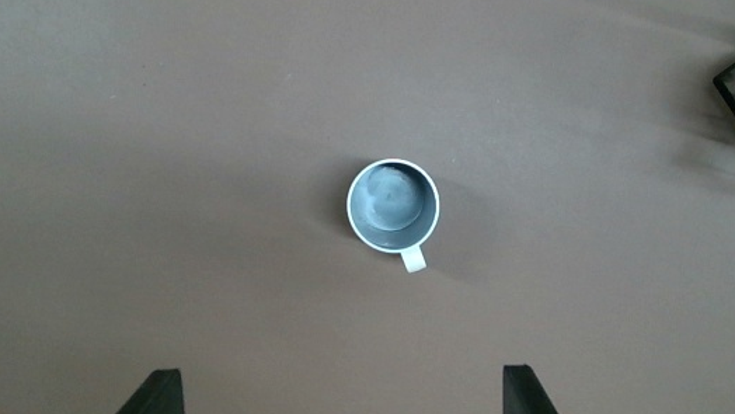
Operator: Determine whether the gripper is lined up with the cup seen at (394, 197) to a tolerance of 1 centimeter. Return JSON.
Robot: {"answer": false}
